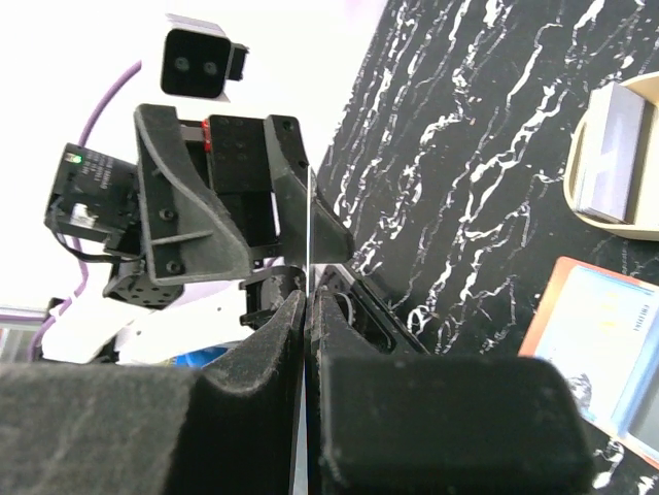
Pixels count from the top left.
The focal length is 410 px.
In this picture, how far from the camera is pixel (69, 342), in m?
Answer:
0.446 metres
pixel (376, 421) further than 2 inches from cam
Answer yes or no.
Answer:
no
